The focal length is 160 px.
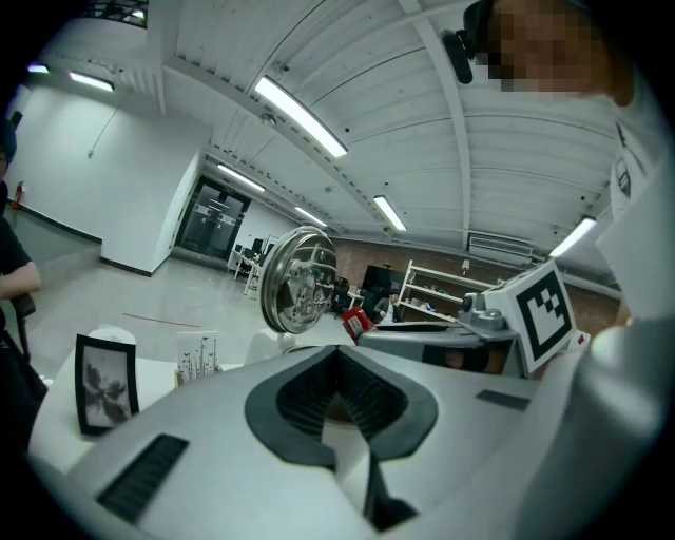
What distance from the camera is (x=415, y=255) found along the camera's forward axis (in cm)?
388.4

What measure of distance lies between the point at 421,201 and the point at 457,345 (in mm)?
3240

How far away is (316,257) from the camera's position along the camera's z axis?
0.601 feet

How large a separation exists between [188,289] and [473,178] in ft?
15.82

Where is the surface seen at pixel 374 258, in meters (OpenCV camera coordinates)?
(1.115, -0.337, 4.515)

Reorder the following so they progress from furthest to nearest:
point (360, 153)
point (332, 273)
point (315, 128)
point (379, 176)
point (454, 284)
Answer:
point (454, 284)
point (379, 176)
point (360, 153)
point (315, 128)
point (332, 273)

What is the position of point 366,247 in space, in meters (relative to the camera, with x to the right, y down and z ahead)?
(0.923, -0.711, 4.786)

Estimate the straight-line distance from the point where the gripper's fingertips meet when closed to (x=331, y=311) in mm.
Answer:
4606

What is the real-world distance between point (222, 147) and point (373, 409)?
440.7cm

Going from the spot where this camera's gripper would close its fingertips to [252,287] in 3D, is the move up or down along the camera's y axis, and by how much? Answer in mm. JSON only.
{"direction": "down", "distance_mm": 318}

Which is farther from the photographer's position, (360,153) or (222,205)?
(222,205)

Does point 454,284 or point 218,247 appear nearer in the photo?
point 454,284

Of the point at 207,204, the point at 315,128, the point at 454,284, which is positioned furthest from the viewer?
the point at 207,204

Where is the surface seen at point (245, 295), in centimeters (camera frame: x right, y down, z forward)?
(-205.6, 57.2, 331.7)

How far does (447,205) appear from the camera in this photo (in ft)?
7.82

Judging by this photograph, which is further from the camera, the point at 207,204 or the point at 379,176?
the point at 207,204

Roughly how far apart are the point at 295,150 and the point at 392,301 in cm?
329.6

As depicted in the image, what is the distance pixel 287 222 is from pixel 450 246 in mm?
4852

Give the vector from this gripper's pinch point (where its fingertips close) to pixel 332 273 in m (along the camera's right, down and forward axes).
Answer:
(-0.013, -0.049, 0.110)

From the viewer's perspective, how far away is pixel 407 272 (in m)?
3.50

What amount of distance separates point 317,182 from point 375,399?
3789 millimetres

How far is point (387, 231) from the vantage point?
13.320ft

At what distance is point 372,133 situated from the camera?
159.2cm

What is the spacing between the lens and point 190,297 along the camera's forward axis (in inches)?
80.75

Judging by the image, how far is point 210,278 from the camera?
130.42 inches

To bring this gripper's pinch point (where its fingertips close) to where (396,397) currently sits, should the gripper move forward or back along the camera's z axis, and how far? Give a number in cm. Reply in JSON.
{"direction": "back", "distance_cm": 5.1}

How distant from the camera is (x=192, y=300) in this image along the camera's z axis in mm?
2041
